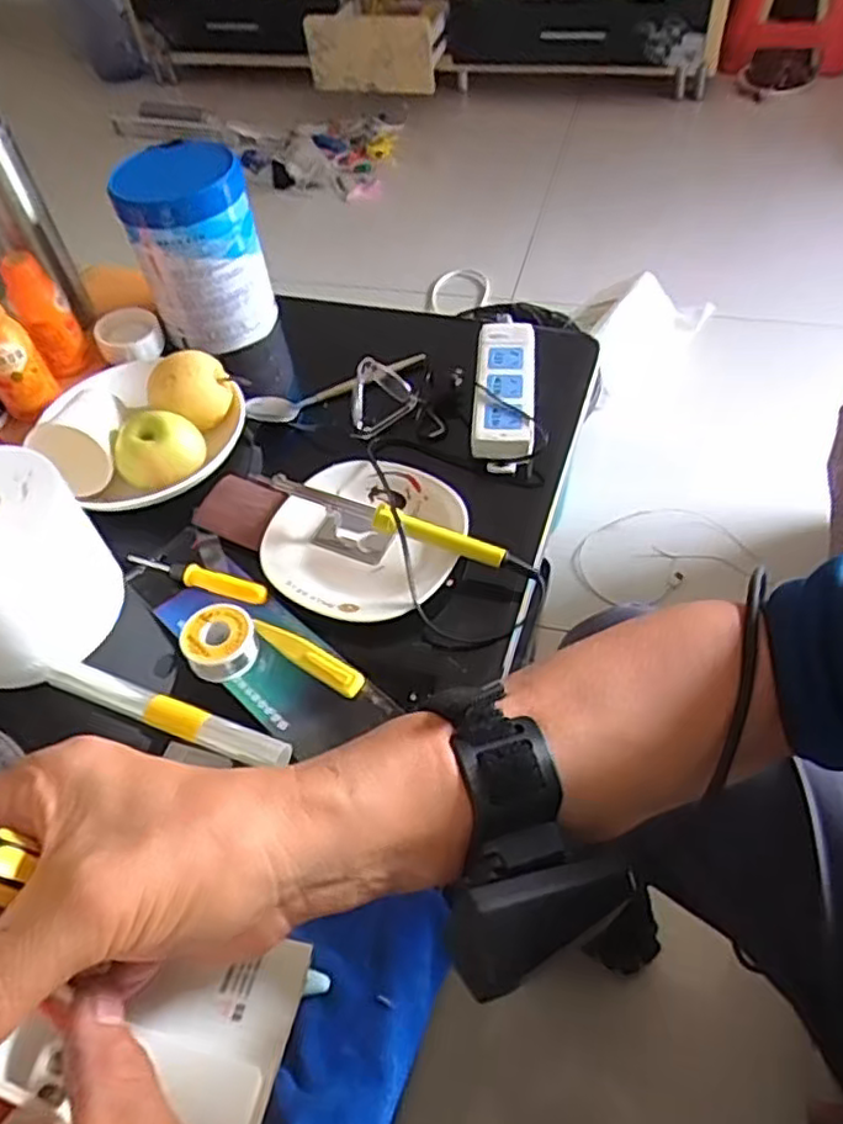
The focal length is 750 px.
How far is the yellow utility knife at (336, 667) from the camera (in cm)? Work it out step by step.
Edge pixels: (254, 621), (398, 714)
Real size across the line of sight ≈ 13.3 cm
Apparent size = sqrt((398 - 254)^2 + (714 - 621)^2) = 171 px
Depth = focal length * real size / apparent size = 750 * 13.3 / 171 = 58.3 cm
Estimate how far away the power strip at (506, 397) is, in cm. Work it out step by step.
Edge pixels: (503, 323), (502, 472)
Real size across the line of sight ≈ 14.6 cm
Apparent size = sqrt((503 - 502)^2 + (472 - 323)^2) = 149 px
Depth = focal length * real size / apparent size = 750 * 14.6 / 149 = 73.5 cm
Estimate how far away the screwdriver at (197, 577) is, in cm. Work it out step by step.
Edge pixels: (127, 557), (268, 597)
Real size across the line of sight ≈ 12.5 cm
Apparent size = sqrt((268 - 127)^2 + (597 - 557)^2) = 147 px
Depth = focal length * real size / apparent size = 750 * 12.5 / 147 = 63.8 cm
